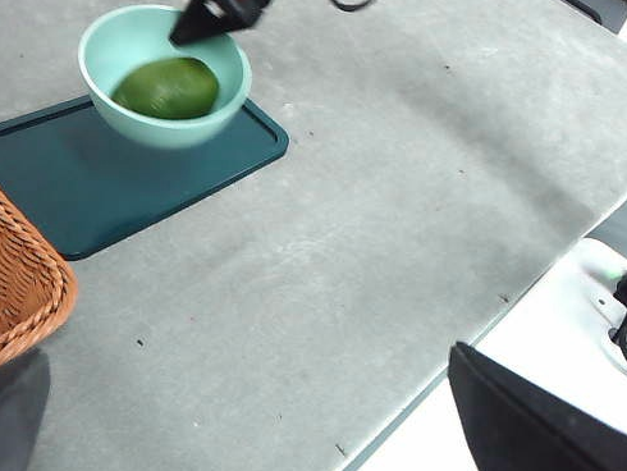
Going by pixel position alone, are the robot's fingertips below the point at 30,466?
No.
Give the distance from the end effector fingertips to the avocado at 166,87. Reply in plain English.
The avocado at 166,87 lies roughly 16.2 inches from the fingertips.
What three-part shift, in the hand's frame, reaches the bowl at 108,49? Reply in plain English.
The hand-frame displacement from the fingertips to the bowl at 108,49 is 4.8 inches to the left, 1.4 inches up and 16.1 inches forward.
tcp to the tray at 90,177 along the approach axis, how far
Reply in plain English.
Along where the gripper points, the separation between its tips and the tray at 90,177 is 15.1 inches.
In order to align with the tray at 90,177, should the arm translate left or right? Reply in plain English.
The tray at 90,177 is positioned to the gripper's left.
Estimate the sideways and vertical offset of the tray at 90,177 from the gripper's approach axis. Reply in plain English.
The alignment correction needed for the tray at 90,177 in the gripper's own frame is 5.6 inches to the left and 2.8 inches down.
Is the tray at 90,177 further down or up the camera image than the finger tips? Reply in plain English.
In the camera image, the tray at 90,177 appears further up.
